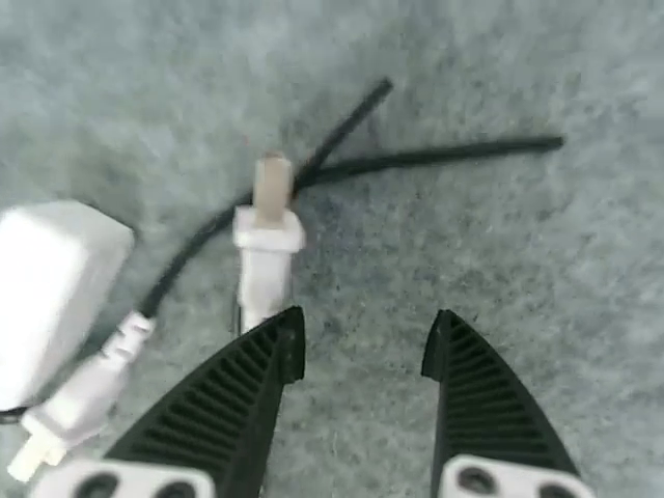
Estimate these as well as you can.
Straight-line distance, pixel [202, 377] to the white plug at [266, 254]: 3.1cm.
Straight-line distance, pixel [110, 147] to pixel [73, 421]: 7.4cm.
Straight-line distance, pixel [635, 230] to pixel [461, 396]: 7.5cm.
Straight-line distance, pixel [647, 410] to pixel [600, 322]: 3.2cm.
When pixel [647, 410] and the white plug at [266, 254] are compared by distance to the camera, the closer is the white plug at [266, 254].
In this photo, of pixel [73, 421] and pixel [202, 377], the more distant one is pixel [73, 421].
